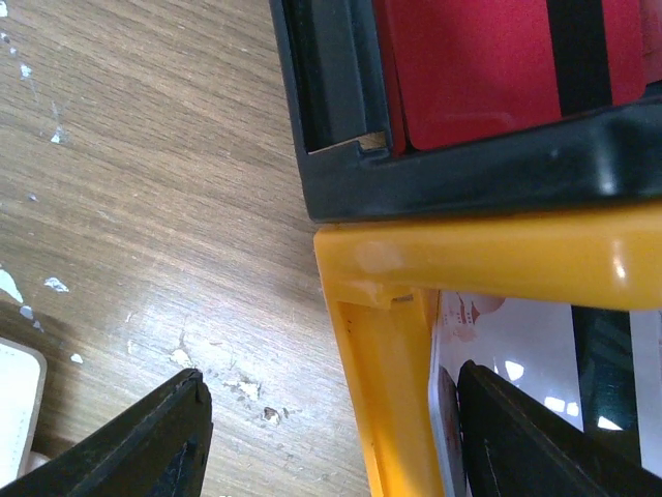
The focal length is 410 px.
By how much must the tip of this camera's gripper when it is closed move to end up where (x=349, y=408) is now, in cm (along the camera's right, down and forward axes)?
(0.5, 1.9, 3.7)

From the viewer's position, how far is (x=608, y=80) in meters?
0.090

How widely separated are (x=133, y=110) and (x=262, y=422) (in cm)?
10.8

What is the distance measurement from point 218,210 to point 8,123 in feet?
0.241

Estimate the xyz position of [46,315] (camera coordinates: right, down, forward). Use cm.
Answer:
(-9.9, 2.2, 13.8)

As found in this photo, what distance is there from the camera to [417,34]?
98 mm

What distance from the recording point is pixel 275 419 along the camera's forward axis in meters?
0.136

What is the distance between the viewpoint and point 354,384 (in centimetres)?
8.7

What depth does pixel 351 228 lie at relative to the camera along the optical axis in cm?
7.8

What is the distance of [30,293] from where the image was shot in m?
0.137

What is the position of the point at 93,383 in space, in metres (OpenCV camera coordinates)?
(-0.084, 0.047, 0.141)

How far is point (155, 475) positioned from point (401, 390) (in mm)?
49

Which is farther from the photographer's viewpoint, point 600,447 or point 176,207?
point 176,207

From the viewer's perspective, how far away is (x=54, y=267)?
5.30 inches

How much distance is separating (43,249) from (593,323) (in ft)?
0.556

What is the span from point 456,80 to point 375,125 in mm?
40

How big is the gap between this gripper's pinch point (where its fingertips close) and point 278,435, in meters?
0.054

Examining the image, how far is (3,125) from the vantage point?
12.8 centimetres

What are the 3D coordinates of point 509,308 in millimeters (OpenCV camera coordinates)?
(50, 16, 113)

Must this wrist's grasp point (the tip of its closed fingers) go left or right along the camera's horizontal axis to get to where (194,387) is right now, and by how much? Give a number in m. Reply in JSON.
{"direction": "left", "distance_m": 0.031}

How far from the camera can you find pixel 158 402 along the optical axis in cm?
7.5

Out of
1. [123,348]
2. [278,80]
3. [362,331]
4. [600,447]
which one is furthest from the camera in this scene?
[123,348]

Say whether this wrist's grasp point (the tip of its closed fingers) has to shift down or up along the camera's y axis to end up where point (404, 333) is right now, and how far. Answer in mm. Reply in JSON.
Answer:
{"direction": "up", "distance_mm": 17}

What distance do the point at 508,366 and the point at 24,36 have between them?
17.5 cm

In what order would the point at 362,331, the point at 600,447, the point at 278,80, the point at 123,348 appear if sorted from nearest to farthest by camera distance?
the point at 600,447, the point at 362,331, the point at 278,80, the point at 123,348

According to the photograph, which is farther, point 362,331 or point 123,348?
point 123,348
